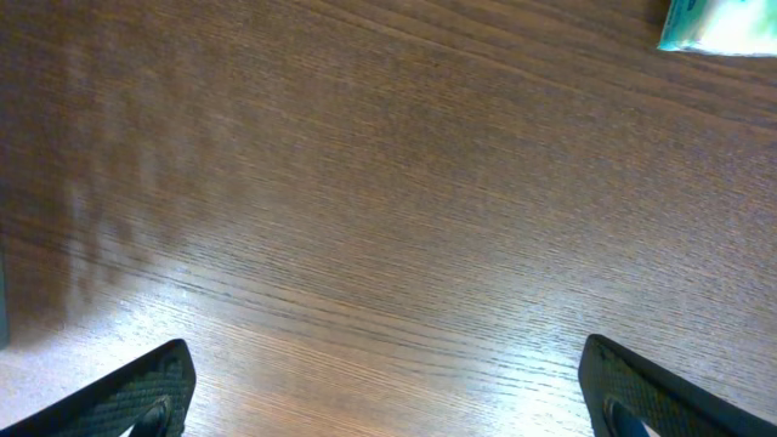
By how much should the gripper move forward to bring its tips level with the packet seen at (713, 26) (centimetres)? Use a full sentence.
For the fingertips to be even with the packet seen at (713, 26), the arm must advance 6.8 cm.
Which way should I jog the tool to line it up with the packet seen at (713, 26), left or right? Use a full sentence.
Relative to the gripper, the packet seen at (713, 26) is on the right.
